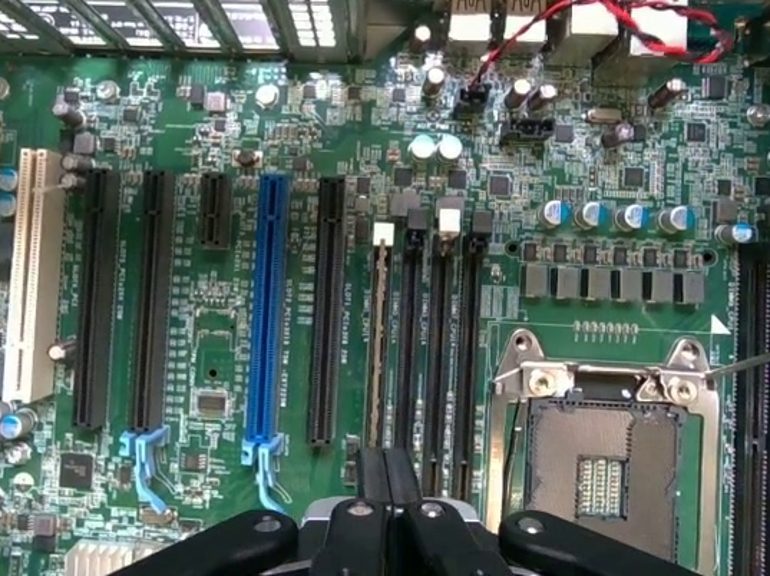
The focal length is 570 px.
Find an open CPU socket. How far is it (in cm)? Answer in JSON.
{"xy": [602, 460], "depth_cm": 19.0}
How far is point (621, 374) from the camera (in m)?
0.19
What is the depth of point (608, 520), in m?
0.19
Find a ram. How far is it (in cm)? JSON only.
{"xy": [380, 347], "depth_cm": 19.3}
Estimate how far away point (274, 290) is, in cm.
19.0
